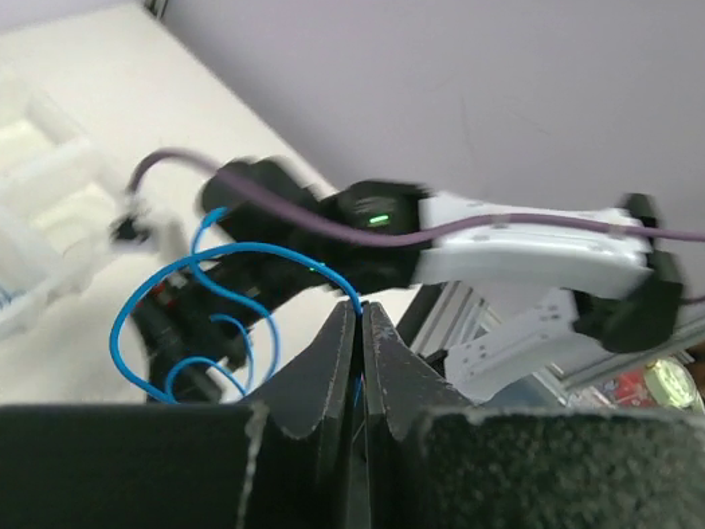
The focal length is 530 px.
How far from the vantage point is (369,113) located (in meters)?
0.866

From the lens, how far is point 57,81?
0.727m

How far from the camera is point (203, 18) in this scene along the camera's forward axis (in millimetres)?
911

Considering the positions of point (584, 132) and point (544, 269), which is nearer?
point (544, 269)

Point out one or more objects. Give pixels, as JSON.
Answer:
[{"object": "blue cable", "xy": [219, 290]}]

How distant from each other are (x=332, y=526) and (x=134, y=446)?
41mm

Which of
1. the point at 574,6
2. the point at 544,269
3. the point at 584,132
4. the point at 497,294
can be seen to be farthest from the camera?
the point at 497,294

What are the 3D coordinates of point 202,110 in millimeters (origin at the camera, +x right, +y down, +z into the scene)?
(-242, -247, 844)

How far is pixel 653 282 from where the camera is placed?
0.394 m

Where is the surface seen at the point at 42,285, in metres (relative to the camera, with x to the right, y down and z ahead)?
(-0.299, 0.020, 0.512)

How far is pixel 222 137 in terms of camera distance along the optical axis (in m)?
0.838

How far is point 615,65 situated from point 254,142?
0.547 m

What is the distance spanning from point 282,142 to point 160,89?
0.210 m

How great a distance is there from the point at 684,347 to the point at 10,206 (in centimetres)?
90.7

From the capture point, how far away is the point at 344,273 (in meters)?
0.386

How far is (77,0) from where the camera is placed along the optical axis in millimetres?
790

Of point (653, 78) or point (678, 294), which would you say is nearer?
point (678, 294)

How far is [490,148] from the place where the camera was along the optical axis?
2.641 feet
